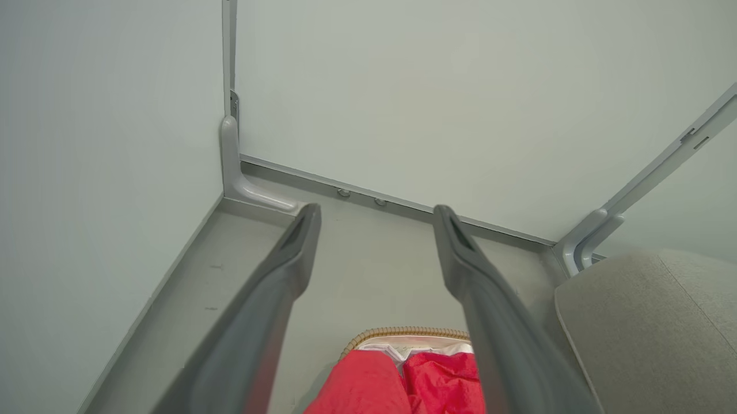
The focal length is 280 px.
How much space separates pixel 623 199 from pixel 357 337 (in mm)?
778

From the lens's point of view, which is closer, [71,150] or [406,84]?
[71,150]

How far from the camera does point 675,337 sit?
390mm

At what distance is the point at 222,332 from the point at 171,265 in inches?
18.76

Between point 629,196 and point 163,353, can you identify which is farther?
point 629,196

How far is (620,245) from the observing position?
32.74 inches

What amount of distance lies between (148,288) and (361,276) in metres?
0.389

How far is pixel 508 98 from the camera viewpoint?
21.91 inches

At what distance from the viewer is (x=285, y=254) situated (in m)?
0.085

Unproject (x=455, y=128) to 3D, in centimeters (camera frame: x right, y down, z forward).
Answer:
(18.5, -14.9, 60.6)

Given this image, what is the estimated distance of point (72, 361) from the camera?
0.266 metres

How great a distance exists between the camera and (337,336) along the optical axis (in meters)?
0.526

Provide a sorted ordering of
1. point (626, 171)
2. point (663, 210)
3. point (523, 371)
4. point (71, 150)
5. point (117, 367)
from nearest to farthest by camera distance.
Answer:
1. point (523, 371)
2. point (71, 150)
3. point (117, 367)
4. point (626, 171)
5. point (663, 210)

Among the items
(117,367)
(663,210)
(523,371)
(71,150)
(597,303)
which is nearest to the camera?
(523,371)

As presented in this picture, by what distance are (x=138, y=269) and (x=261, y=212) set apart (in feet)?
1.083

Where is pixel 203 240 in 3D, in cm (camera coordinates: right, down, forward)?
(-34.6, 8.9, 58.0)

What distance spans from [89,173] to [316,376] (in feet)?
1.413

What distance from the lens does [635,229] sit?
78.6cm

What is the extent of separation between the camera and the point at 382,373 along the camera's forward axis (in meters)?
0.339

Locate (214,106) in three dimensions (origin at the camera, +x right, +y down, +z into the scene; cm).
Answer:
(-24.3, -14.3, 43.5)

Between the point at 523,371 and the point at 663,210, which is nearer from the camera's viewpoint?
the point at 523,371

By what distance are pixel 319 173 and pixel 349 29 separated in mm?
332

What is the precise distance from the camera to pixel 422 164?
0.672 meters
